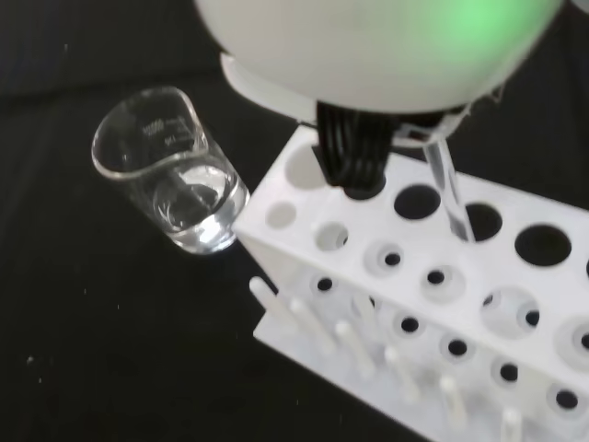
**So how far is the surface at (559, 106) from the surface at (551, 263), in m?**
0.115

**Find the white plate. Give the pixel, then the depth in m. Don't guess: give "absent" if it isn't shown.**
absent

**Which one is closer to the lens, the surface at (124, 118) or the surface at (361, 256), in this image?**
surface at (361, 256)

